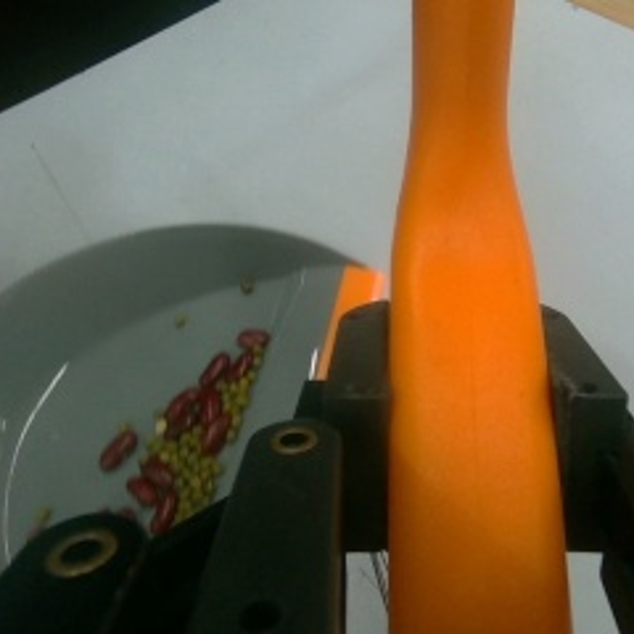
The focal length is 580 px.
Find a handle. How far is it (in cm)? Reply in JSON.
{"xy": [474, 513], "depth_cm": 7.2}
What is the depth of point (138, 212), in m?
0.286
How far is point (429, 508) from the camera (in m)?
0.073
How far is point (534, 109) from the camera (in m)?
0.286
